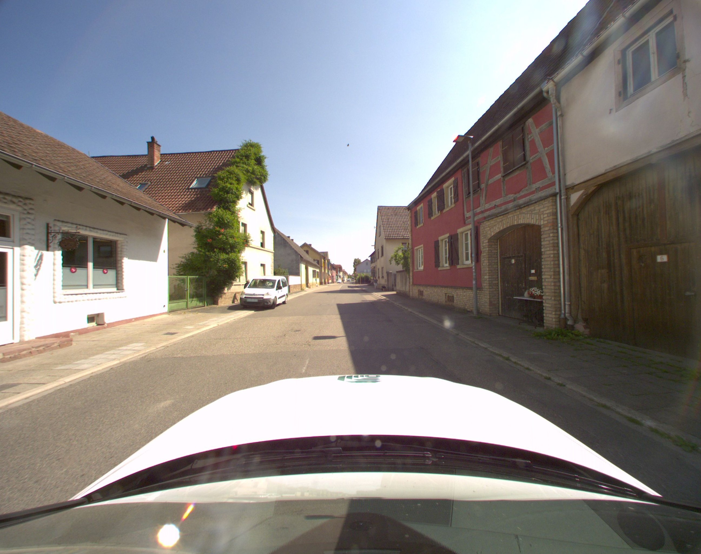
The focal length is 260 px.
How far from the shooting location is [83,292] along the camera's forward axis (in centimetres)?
762

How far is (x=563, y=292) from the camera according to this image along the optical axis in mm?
6329

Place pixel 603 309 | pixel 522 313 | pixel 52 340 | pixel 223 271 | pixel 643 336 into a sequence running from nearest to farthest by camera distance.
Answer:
pixel 643 336 → pixel 603 309 → pixel 52 340 → pixel 522 313 → pixel 223 271

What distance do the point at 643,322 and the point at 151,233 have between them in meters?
14.9

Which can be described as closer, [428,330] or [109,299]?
[428,330]

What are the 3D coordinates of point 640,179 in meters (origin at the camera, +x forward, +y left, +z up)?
(4.92, -5.35, 1.78)

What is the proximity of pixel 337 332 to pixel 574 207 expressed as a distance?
6536 millimetres

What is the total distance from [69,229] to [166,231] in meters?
4.33

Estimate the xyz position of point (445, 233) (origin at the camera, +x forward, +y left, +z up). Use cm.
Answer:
(1277, -441, 203)

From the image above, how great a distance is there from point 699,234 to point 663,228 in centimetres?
50

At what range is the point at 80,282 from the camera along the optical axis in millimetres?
7705

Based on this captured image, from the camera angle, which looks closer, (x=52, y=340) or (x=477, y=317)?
(x=52, y=340)

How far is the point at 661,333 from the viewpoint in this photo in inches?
184

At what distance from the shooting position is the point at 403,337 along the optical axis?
675 cm

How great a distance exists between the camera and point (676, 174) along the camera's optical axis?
14.5ft

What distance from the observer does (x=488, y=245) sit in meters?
9.12

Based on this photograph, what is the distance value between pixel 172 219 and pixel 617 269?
1320cm

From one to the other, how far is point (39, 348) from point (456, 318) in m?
10.9

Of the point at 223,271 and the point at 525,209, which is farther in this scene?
the point at 223,271

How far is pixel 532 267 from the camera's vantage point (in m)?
7.59

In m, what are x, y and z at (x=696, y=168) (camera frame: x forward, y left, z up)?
(4.17, -5.43, 1.67)

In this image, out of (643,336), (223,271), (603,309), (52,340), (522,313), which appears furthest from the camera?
(223,271)

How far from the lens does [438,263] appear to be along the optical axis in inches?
532
